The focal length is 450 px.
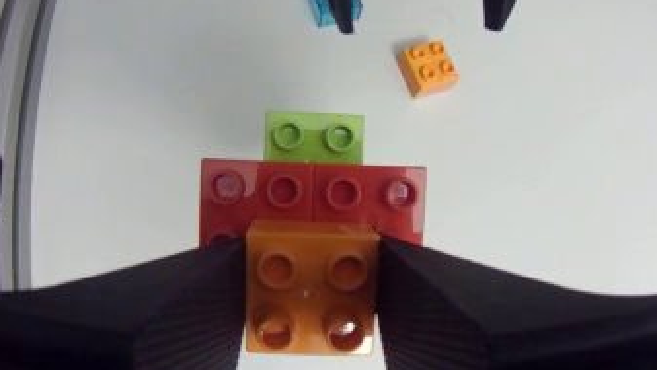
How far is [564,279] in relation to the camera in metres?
0.283

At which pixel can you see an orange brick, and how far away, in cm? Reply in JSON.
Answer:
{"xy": [312, 300], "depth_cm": 10.6}

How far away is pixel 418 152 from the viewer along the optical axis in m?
0.291

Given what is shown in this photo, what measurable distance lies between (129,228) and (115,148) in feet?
0.177

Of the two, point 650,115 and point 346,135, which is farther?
point 650,115

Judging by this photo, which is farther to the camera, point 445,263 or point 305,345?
point 305,345

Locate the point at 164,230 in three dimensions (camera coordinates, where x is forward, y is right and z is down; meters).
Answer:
(0.259, -0.100, 0.030)

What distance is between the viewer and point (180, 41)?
29.0 centimetres

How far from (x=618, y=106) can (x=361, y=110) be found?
0.774 feet

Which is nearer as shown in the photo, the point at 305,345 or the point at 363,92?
the point at 305,345

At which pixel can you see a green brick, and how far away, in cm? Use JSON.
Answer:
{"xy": [312, 135], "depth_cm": 14.3}

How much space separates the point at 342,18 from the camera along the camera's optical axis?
16.0 cm

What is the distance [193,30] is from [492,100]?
8.81 inches

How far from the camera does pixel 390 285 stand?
9.2 centimetres

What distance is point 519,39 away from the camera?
1.071ft

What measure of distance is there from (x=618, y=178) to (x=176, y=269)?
0.353 metres

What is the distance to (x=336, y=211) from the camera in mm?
124

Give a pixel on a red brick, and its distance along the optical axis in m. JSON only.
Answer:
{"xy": [303, 197], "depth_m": 0.124}

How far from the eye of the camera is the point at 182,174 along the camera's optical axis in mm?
269

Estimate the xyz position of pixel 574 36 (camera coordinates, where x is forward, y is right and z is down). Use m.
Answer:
(0.337, 0.221, -0.126)
